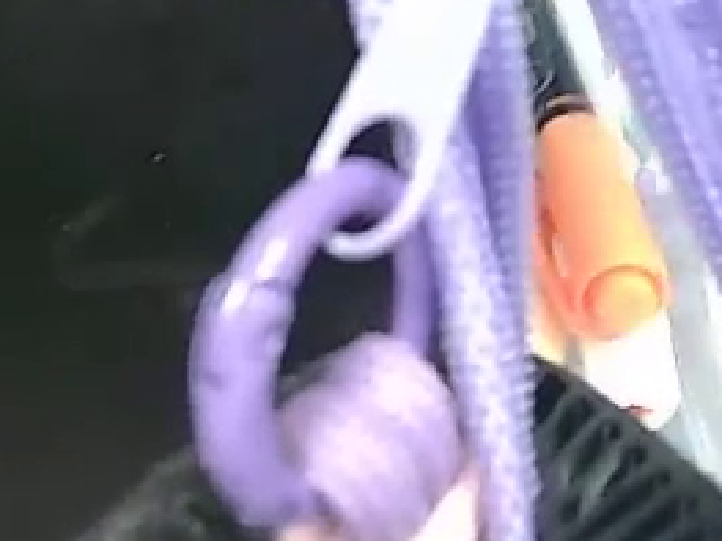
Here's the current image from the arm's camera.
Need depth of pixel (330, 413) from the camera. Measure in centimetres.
10.3 cm or so.
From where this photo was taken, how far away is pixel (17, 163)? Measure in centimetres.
26.8 cm, roughly.
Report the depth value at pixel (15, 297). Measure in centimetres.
Roughly 26.9 cm.
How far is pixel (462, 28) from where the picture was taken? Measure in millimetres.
The depth is 99 mm.
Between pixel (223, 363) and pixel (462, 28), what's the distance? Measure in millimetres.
It comes to 33 mm.
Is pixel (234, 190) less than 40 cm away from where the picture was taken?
Yes
